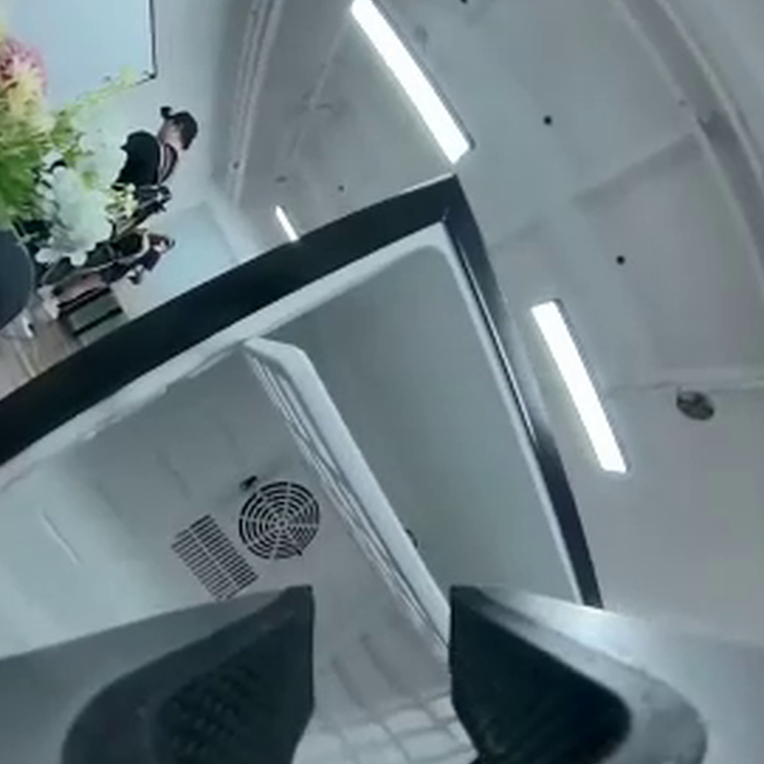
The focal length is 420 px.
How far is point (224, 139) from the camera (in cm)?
471.0
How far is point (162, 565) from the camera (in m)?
0.358
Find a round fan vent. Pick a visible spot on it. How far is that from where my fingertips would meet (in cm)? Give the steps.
Where the fingertips would meet: pixel (416, 575), depth ≈ 11.0 cm
Round fan vent: pixel (283, 514), depth ≈ 40.0 cm
Ahead = object depth − fingertip depth = 40.0 − 11.0 = 29.0 cm
Right of the fingertips ≈ -11.0 cm
Down from the fingertips ≈ 7.9 cm
Straight-line distance = √(ahead² + right² + down²) = √(29.0² + (-11.0)² + 7.9²) = 32.0 cm
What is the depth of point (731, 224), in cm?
188.4
